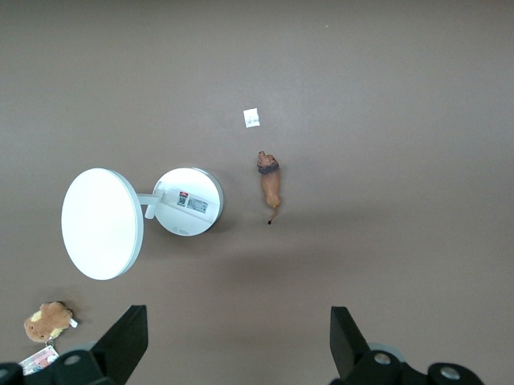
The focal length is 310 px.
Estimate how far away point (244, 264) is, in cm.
57.1
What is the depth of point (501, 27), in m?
0.50
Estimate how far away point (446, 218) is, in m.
0.54
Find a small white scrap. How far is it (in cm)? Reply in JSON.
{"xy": [250, 114], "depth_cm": 53.6}
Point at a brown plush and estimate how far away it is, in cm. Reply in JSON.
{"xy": [46, 322], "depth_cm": 57.0}
